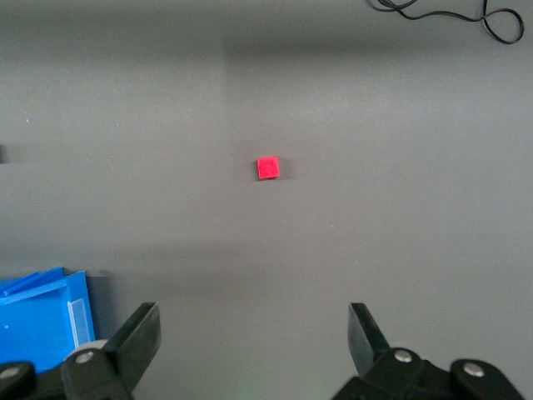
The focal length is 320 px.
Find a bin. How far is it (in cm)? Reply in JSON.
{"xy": [51, 317], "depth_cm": 67.3}
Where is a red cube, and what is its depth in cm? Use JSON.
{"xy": [268, 167], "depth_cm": 57.7}
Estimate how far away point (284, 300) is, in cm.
65.4
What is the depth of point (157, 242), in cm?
64.7
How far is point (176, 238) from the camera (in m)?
0.644
